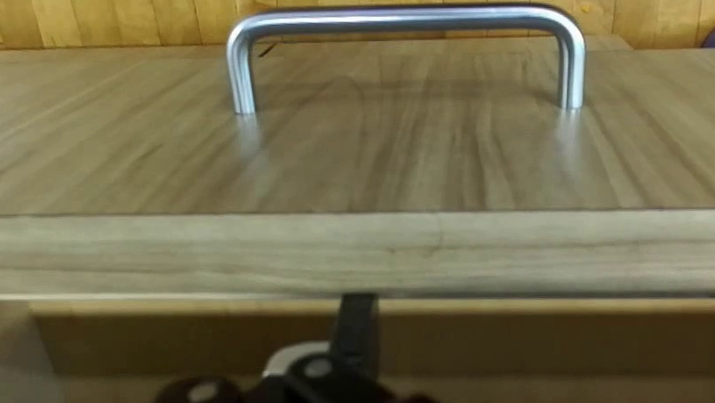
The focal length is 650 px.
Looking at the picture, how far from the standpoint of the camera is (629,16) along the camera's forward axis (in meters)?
0.84

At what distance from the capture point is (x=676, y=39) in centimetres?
84.0

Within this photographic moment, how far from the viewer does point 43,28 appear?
968mm

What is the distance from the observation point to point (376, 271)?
146mm

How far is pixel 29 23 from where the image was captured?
969 mm

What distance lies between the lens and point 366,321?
0.439 ft

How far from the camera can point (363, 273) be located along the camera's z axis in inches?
5.77
